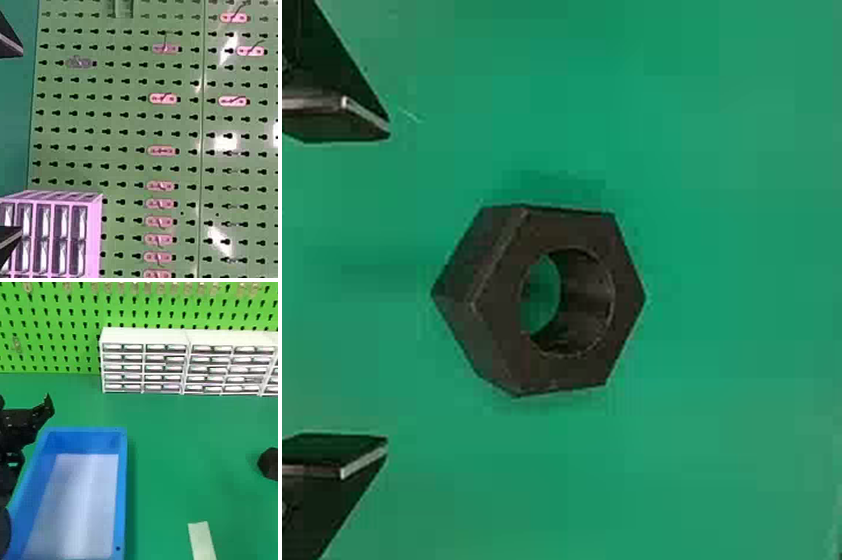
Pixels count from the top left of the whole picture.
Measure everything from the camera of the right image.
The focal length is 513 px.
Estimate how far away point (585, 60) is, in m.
0.288
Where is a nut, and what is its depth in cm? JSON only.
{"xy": [509, 303], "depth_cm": 22.0}
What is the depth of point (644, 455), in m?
0.342
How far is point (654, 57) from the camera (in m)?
0.317
